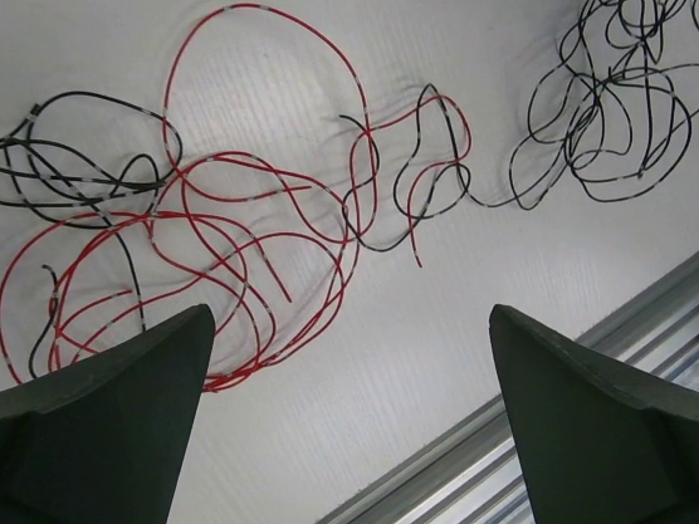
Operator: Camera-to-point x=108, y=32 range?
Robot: 19.3 centimeters
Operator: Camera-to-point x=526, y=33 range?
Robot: 27.7 centimeters
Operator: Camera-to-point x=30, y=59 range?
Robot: 18.5 centimeters
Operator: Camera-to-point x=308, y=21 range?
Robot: 22.5 centimeters
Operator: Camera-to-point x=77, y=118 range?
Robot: 19.5 centimeters
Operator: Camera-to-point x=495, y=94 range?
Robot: 27.8 centimeters
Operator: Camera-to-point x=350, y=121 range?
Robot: 24.5 centimeters
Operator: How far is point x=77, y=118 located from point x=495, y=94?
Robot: 21.3 centimeters
